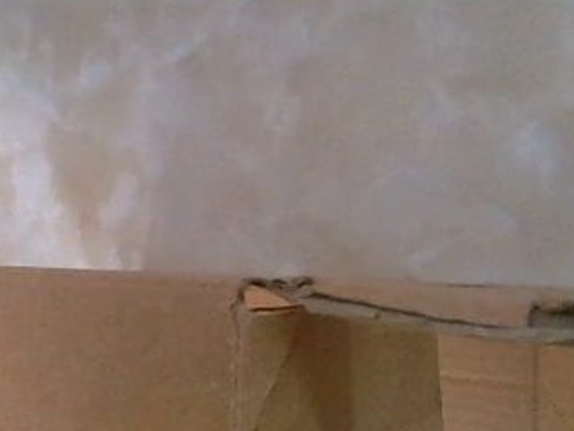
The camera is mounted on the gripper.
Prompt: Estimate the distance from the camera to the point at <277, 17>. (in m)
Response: 0.253 m

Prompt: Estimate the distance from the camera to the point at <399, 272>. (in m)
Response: 0.230 m

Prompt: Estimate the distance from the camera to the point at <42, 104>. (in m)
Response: 0.312 m

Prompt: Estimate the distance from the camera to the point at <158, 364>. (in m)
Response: 0.082 m

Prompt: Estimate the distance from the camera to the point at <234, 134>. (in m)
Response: 0.261 m

